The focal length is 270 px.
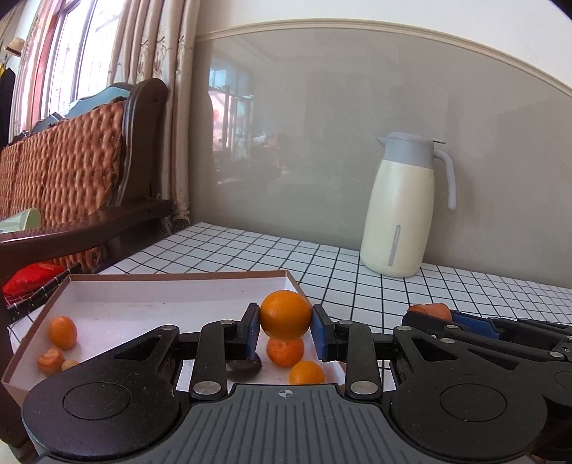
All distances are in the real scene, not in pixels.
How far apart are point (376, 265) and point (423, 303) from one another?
4.77 inches

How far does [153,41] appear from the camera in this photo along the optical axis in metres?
0.530

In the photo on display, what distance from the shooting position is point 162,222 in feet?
2.265

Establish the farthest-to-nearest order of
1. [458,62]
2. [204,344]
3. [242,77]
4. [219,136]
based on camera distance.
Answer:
[219,136] > [242,77] > [458,62] > [204,344]

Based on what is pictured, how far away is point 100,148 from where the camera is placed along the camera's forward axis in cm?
53.8

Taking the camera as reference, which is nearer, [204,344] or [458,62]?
[204,344]

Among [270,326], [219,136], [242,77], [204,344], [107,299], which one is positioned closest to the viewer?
[204,344]

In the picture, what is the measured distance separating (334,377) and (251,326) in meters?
0.158

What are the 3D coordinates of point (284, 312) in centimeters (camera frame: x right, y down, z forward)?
(-0.1, 3.5, 13.8)

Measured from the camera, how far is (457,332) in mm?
109

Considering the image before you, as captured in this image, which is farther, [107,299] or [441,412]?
[107,299]

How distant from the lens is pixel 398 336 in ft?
0.287

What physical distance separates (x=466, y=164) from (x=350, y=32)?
412mm

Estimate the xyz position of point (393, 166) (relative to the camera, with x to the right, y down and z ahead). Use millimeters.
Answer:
(192, -143, 435)

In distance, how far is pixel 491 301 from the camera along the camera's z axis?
400 mm

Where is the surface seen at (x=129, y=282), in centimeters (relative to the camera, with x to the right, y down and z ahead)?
(-21.4, 4.9, 32.1)

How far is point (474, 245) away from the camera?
1.741ft

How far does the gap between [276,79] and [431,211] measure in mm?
464

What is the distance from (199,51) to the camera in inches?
22.77

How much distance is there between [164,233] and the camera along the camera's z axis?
0.703 m

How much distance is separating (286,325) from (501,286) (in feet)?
1.915

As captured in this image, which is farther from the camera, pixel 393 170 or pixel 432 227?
pixel 432 227

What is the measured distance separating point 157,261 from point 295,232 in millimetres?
338
